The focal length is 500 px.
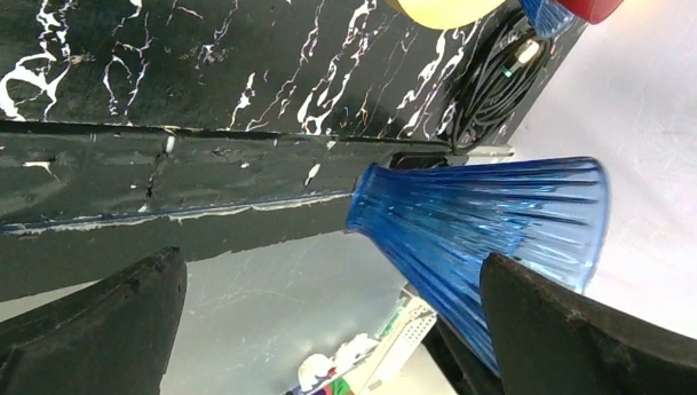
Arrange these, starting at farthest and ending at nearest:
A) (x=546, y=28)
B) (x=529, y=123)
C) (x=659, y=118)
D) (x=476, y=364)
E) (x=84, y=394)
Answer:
(x=529, y=123) > (x=659, y=118) > (x=546, y=28) > (x=476, y=364) > (x=84, y=394)

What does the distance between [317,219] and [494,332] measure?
0.40 m

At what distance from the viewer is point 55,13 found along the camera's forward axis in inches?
8.56

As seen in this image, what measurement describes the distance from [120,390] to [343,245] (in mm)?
516

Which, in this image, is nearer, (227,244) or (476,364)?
(476,364)

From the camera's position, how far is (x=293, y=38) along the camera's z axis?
0.33 m

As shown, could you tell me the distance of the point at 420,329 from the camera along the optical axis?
135.8cm

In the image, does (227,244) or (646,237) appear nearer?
(227,244)

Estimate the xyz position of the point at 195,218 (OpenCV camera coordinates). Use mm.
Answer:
(-117, 16, 375)

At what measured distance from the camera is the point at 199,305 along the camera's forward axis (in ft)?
1.52

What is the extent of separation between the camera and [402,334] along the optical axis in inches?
48.65

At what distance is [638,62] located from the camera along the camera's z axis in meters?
0.73

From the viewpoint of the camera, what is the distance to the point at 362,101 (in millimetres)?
438

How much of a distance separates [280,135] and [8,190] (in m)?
0.19

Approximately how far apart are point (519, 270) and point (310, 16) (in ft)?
0.86

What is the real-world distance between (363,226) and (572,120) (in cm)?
70.6

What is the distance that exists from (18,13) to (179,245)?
21.1 centimetres

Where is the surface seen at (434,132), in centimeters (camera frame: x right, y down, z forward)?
(10.2, -7.8, 59.3)

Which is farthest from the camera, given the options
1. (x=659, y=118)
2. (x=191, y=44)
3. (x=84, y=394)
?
(x=659, y=118)

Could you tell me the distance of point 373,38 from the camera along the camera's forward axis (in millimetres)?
394

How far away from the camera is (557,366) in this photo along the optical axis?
0.315 feet

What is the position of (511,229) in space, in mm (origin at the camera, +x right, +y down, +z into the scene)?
(56, 11, 173)

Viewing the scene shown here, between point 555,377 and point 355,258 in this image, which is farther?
point 355,258
